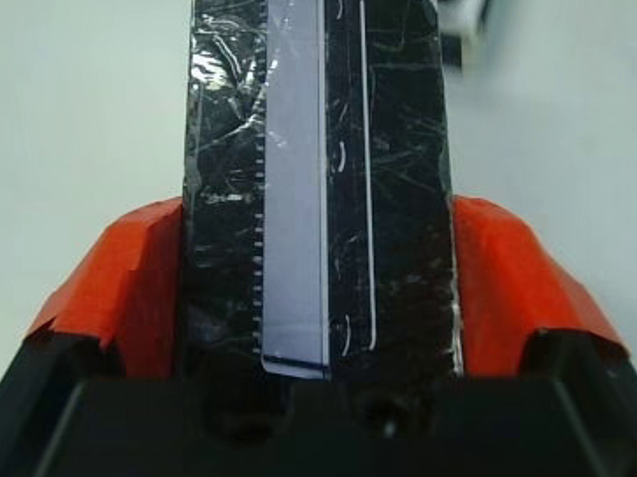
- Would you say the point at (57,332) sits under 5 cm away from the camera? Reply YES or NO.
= NO
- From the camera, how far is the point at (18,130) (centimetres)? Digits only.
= 20.2
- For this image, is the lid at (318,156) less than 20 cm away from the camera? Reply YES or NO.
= YES
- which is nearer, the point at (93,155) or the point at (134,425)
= point at (134,425)
